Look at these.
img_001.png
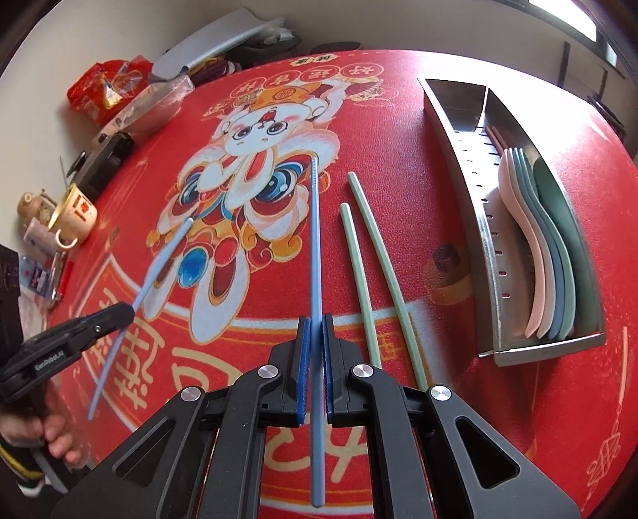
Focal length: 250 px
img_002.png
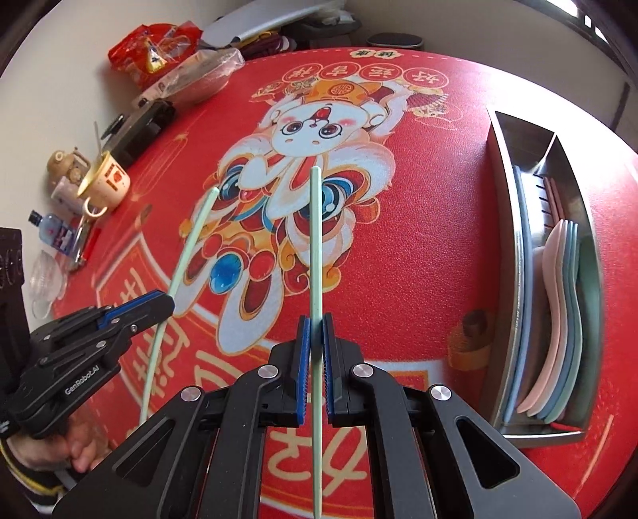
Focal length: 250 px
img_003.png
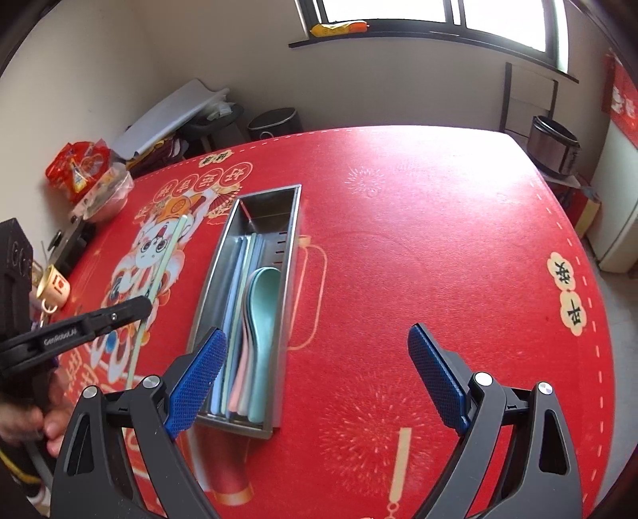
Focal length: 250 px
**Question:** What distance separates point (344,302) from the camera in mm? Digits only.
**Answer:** 244

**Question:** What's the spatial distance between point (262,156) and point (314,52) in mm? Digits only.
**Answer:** 806

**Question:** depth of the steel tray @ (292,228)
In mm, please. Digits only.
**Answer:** 263

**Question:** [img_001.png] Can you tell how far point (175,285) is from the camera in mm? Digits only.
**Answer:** 198

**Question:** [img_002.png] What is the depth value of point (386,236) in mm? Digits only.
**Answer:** 184

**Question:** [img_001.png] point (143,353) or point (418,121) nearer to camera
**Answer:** point (143,353)

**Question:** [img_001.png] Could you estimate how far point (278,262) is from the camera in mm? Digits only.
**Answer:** 181

